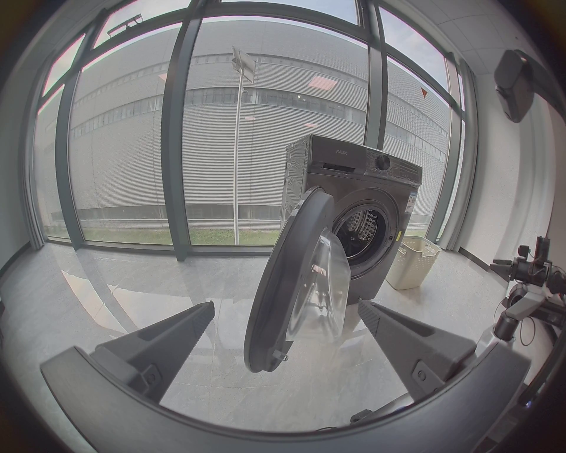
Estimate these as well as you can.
The camera sees the spot at pixel <227, 285> at a depth of 90.2 centimeters.
Out of the spot at pixel <386, 281> and the spot at pixel <401, 161>, the one further from the camera is the spot at pixel <386, 281>.
Of the spot at pixel <212, 160> and the spot at pixel <182, 289>, the lower depth value goes to the spot at pixel <182, 289>.
The direct distance between the spot at pixel <401, 161> and the spot at pixel <212, 160> works out to 109.3 centimeters.
The estimated distance from the spot at pixel <182, 289> to the spot at pixel <386, 281> is 143.7 centimeters.
